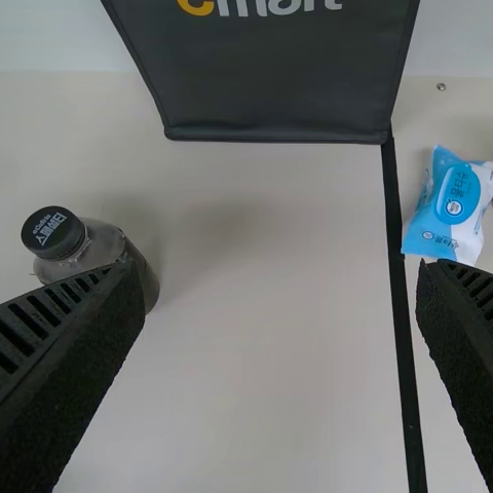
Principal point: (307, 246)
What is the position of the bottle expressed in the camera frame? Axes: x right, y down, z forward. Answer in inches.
-7.0, 0.0, 11.9
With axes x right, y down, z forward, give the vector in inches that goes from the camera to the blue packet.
5.8, -0.7, 17.1
